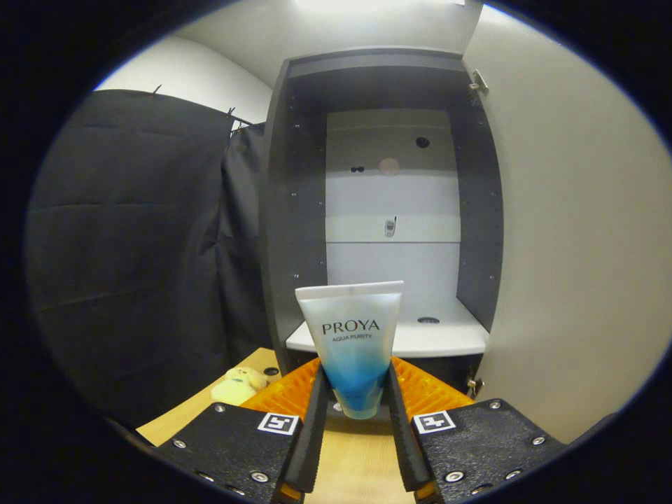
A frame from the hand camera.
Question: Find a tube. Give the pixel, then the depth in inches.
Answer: (x=352, y=343), 4.1in

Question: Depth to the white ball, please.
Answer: I can't answer that: there isn't a white ball in the photo.

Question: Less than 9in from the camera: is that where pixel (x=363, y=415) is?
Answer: yes

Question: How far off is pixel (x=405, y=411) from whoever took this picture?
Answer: 2.8in

